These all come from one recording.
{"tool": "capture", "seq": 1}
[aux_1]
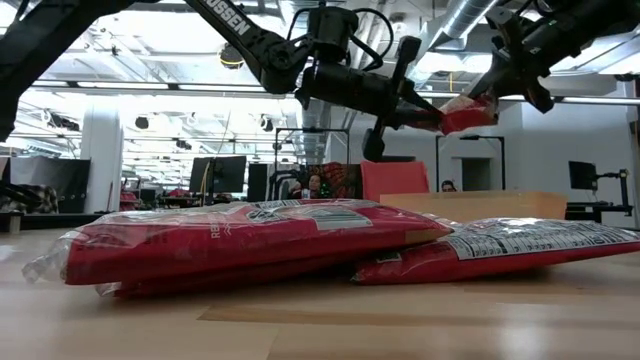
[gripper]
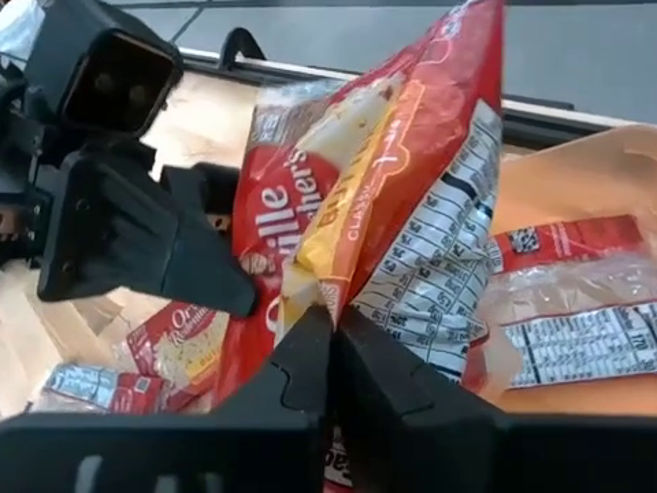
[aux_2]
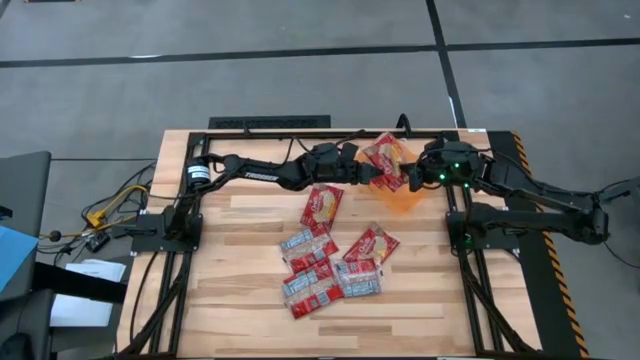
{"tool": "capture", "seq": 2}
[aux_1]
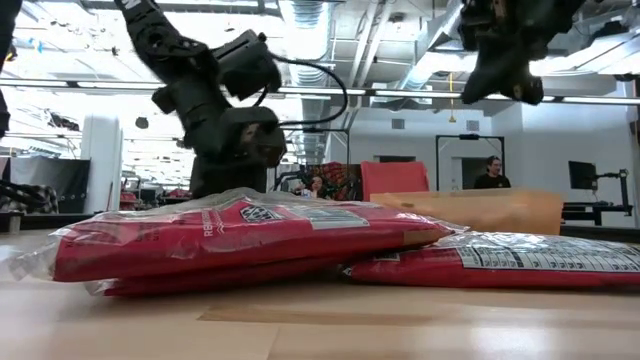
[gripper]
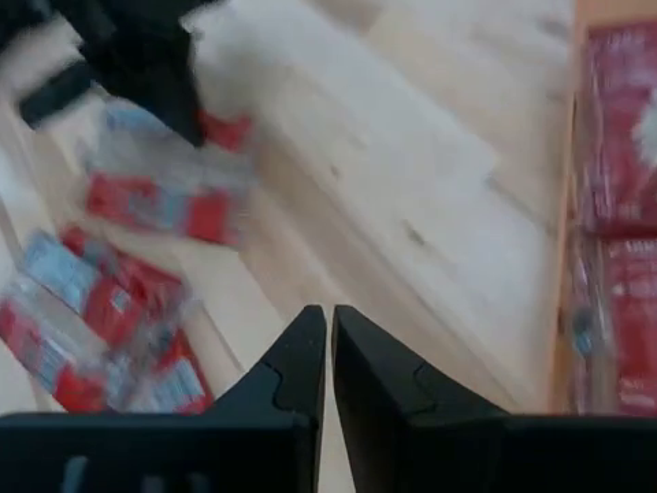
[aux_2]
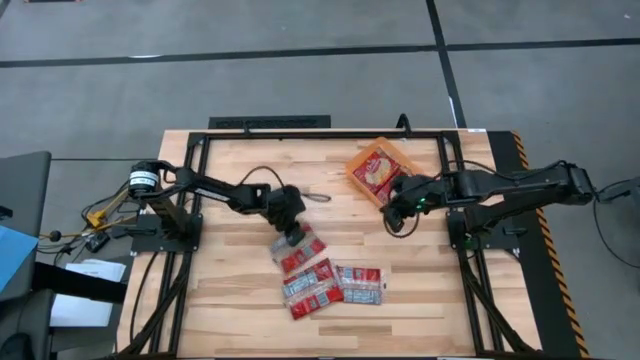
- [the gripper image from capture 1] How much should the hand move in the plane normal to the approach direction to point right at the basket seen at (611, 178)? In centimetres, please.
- right: 19.2 cm, up: 0.1 cm
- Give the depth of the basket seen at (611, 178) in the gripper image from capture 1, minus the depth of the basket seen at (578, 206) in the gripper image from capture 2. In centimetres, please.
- 6.0 cm
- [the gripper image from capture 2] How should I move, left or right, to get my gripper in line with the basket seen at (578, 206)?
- right
